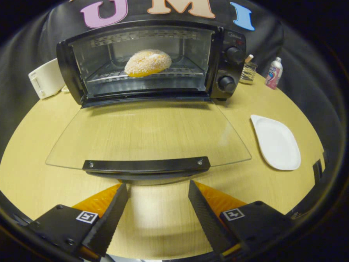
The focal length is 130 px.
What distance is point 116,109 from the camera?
244mm

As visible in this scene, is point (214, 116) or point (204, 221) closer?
point (204, 221)

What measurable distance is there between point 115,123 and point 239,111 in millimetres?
272

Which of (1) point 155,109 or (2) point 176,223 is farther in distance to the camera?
(1) point 155,109

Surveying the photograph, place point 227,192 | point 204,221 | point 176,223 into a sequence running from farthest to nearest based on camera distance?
point 227,192 > point 176,223 > point 204,221

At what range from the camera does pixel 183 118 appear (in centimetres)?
23.6

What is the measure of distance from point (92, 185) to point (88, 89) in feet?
0.734

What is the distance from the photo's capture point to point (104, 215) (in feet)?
0.207

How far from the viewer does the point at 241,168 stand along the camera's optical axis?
0.557 feet

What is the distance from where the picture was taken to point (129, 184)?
0.143 metres

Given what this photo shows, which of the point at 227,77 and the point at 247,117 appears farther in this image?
the point at 247,117

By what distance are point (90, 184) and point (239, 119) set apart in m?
0.303

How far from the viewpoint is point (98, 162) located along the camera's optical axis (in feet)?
0.379

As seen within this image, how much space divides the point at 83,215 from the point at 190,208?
0.119 meters

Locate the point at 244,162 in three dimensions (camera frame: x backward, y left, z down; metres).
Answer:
(-0.178, -0.114, 0.055)

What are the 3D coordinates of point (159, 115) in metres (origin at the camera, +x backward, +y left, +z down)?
(-0.239, 0.029, -0.035)

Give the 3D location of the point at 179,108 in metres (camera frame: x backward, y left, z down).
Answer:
(-0.257, -0.011, -0.054)

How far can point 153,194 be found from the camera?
138 mm

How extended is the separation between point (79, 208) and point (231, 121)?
27.7cm

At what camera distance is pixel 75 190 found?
0.400 feet

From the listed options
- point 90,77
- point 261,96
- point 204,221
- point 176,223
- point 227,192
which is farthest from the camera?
point 261,96

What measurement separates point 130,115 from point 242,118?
234 millimetres

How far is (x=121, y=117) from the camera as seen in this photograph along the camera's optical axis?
230 millimetres
